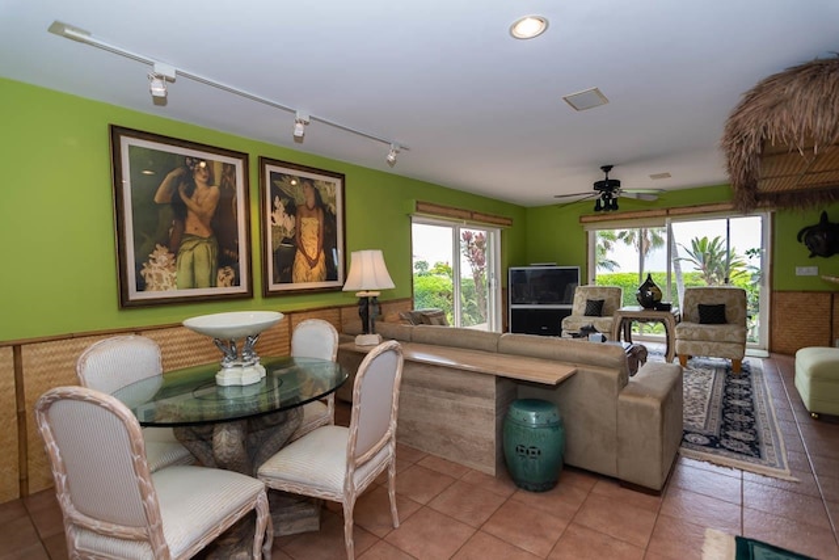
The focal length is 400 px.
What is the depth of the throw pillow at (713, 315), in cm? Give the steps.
Opposite edges: (697, 313), (725, 313)
Real span ≈ 34.5 cm
Apparent span = 725 - 697 = 28 px
Depth = focal length × real span / apparent span = 400 × 34.5 / 28 = 492.9 cm
